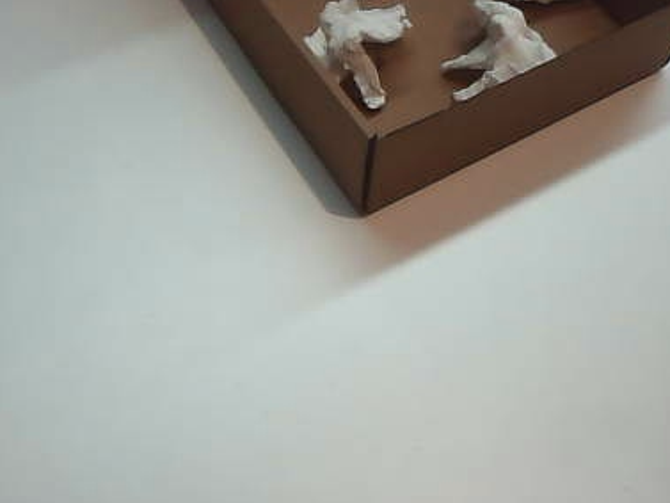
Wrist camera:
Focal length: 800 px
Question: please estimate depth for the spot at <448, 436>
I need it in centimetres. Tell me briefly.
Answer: Somewhere near 34.4 centimeters.

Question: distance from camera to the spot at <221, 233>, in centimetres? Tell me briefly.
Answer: The spot at <221, 233> sits about 38.7 centimeters away.

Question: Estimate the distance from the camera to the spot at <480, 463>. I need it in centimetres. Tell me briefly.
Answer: Roughly 33.9 centimeters from the viewpoint.

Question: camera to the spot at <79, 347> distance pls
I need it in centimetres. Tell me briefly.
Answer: 35.6 centimeters from the camera.

